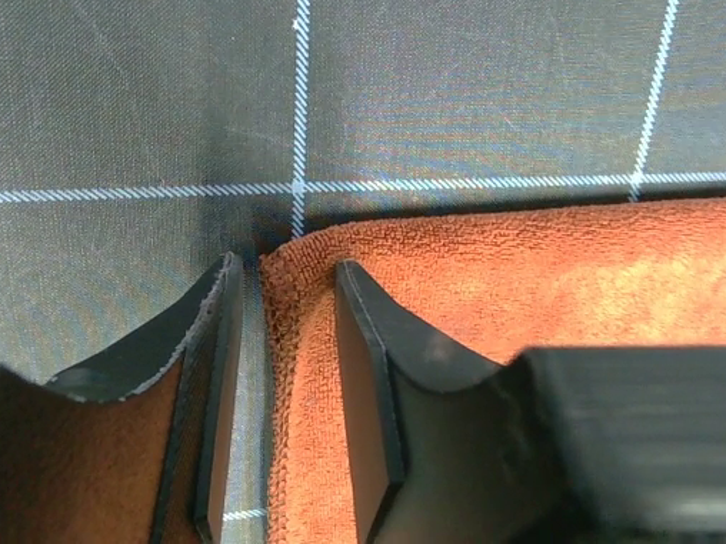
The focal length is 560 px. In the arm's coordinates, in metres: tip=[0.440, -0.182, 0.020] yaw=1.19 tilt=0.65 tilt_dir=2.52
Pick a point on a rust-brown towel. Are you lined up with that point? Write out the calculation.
Rust-brown towel: pixel (662, 272)
Spot straight below the gripper: (287, 273)
Offset right in the image ≈ 0.115 m
Offset up in the image ≈ -0.007 m
Image right, in the arm's axes = (cos(yaw), sin(yaw)) = (cos(1.19), sin(1.19)) = (0.372, 0.928)
Image up, in the arm's axes = (-sin(yaw), cos(yaw)) = (-0.928, 0.372)
Move = offset right * image right + offset up * image up = 0.115 * (0.372, 0.928) + (-0.007) * (-0.928, 0.372) = (0.049, 0.104) m
New position = tip + move = (0.440, -0.182) + (0.049, 0.104) = (0.489, -0.078) m
Distance to move = sqrt(0.049^2 + 0.104^2) = 0.115 m
Lined up (within 0.02 m)? 0.115 >= 0.02, so no
